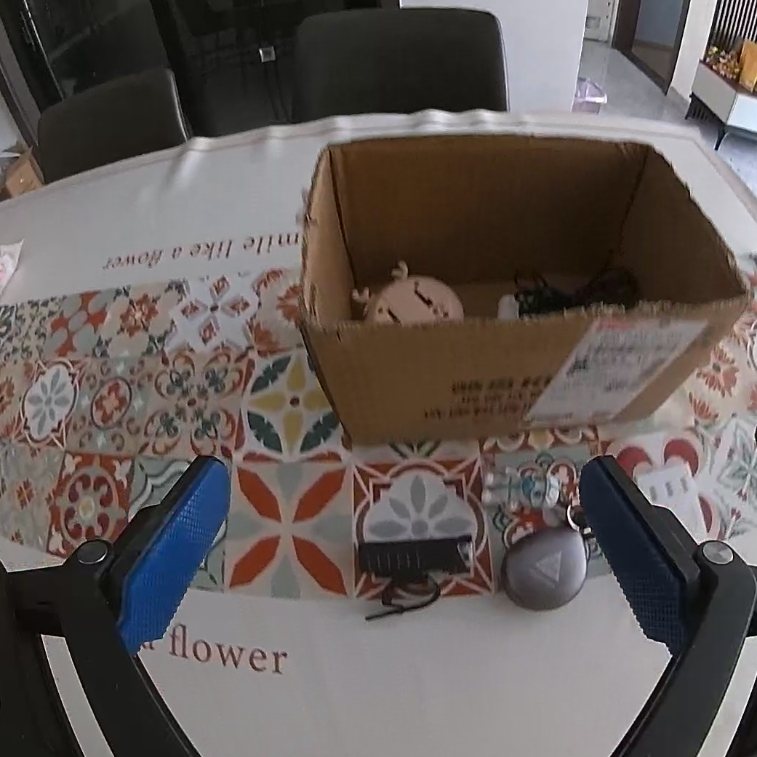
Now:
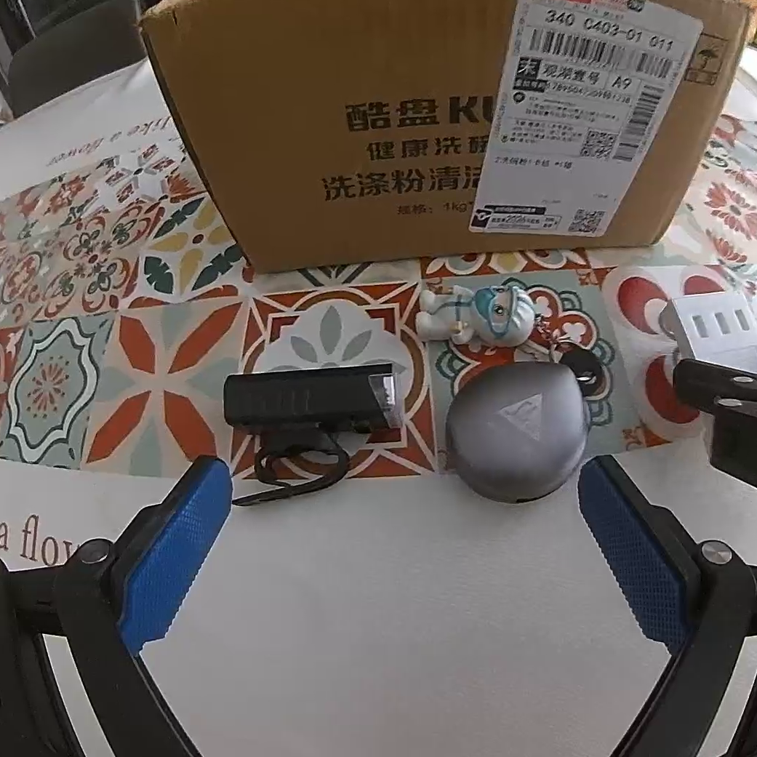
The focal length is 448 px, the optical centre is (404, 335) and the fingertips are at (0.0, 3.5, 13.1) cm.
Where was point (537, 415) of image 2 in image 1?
[558, 565]
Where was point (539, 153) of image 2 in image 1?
[576, 393]
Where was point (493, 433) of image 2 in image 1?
[531, 577]
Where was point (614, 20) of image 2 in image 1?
[645, 333]
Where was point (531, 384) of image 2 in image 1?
[555, 544]
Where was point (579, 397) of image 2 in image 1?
[584, 550]
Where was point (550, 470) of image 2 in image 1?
[565, 595]
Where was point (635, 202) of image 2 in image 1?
[635, 404]
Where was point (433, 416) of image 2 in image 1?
[490, 556]
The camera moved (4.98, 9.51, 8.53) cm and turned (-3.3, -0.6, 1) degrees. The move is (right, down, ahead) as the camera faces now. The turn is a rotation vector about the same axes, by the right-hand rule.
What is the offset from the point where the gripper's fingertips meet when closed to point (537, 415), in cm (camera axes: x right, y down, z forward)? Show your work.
In image 1: (558, 565)
Lens distortion: too large to triangulate
Depth ≈ 15.6 cm
Right of the camera ≈ 4.8 cm
Down from the camera ≈ 2.9 cm
Offset = (right, down, depth) − fingertips = (4.8, 2.9, 15.6) − (0.0, 3.5, 13.1) = (4.8, -0.6, 2.5) cm
Between the fingers? no
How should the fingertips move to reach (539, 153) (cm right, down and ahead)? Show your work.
In image 1: (576, 393)
Lens distortion: too large to triangulate
Depth ≈ 17.0 cm
Right of the camera ≈ 5.6 cm
Down from the camera ≈ -7.6 cm
Offset = (right, down, depth) − fingertips = (5.6, -7.6, 17.0) − (0.0, 3.5, 13.1) = (5.6, -11.1, 3.9) cm
Between the fingers? no
